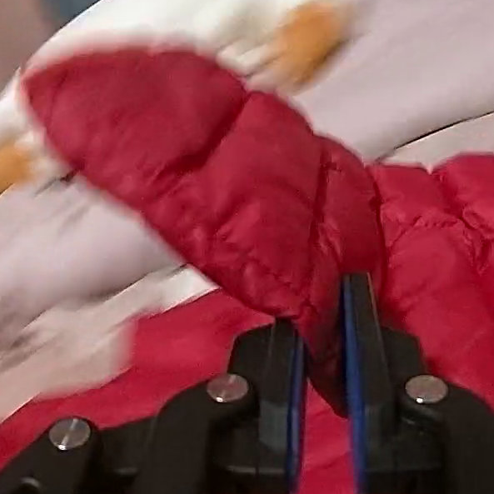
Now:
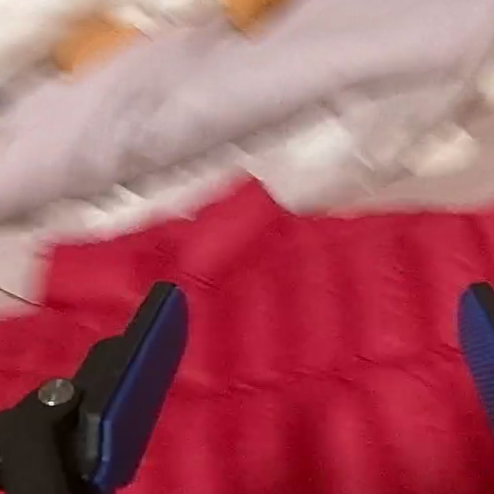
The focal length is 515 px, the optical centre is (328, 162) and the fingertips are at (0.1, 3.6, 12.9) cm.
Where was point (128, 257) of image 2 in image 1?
[204, 325]
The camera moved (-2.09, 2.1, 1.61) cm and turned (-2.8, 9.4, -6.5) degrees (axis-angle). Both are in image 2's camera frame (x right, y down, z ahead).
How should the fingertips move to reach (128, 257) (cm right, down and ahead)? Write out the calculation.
In image 1: (204, 325)
Lens distortion: too large to triangulate
Depth by eye ≈ 33.5 cm
Right of the camera ≈ -13.9 cm
Down from the camera ≈ 6.6 cm
Offset = (right, down, depth) − fingertips = (-13.9, 6.6, 33.5) − (0.1, 3.6, 12.9) = (-14.0, 3.0, 20.6) cm
Would the fingertips close on that exact spot? no
